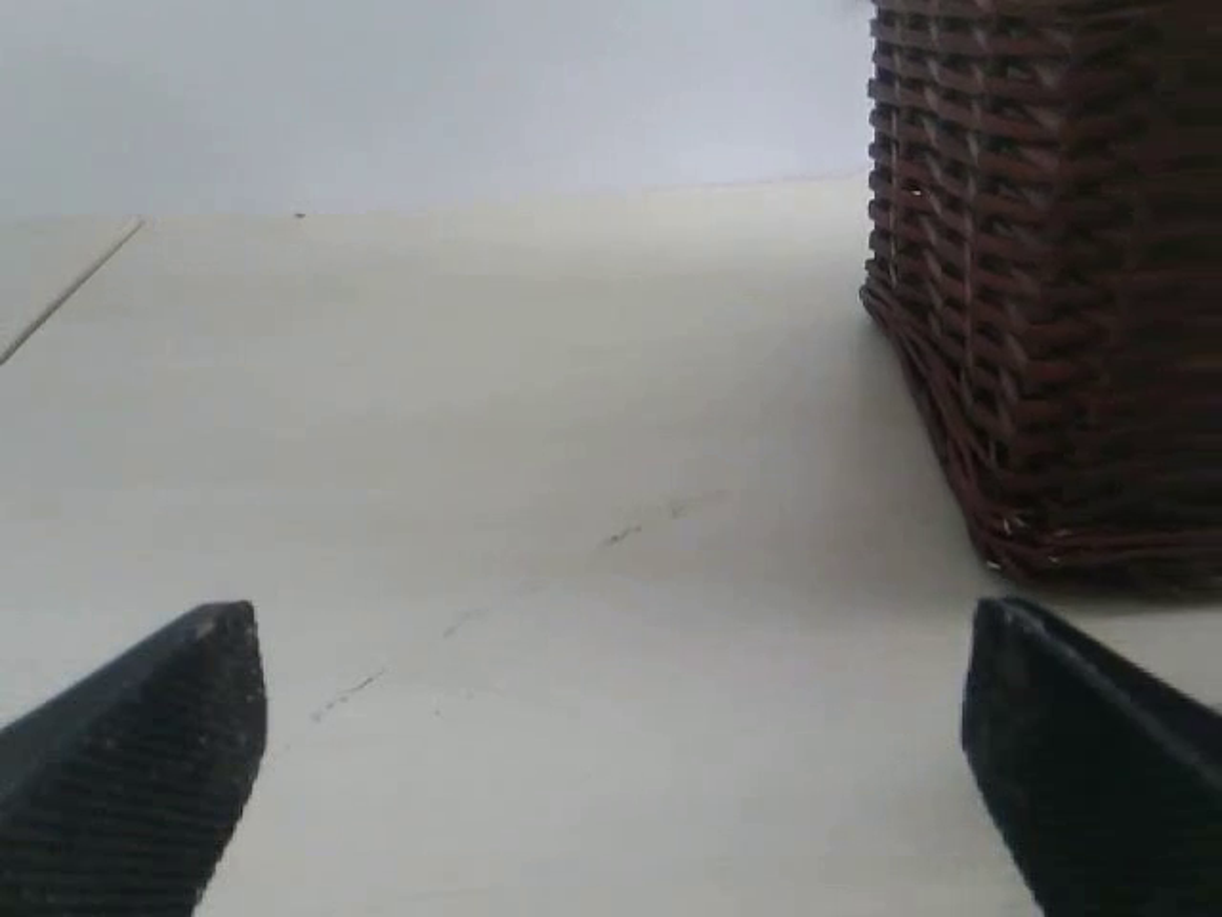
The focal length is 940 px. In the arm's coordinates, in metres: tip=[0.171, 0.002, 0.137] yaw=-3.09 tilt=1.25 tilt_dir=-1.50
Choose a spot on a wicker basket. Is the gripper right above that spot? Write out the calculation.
Wicker basket: pixel (1045, 266)
Going straight down, the gripper lands: below the picture
Offset right in the picture ≈ 0.131 m
Offset up in the picture ≈ 0.187 m
Picture right, in the arm's axes = (cos(yaw), sin(yaw)) = (cos(-3.09), sin(-3.09)) = (-0.999, -0.052)
Picture up, in the arm's axes = (-sin(yaw), cos(yaw)) = (0.052, -0.999)
Move = offset right × picture right + offset up × picture up = 0.131 × (-0.999, -0.052) + 0.187 × (0.052, -0.999) = (-0.121, -0.194) m
New position = tip + move = (0.171, 0.002) + (-0.121, -0.194) = (0.050, -0.192) m
Length of the move = √((-0.121)² + (-0.194)²) = 0.229 m
Lined up (within 0.02 m)? 0.229 ≥ 0.02, so no
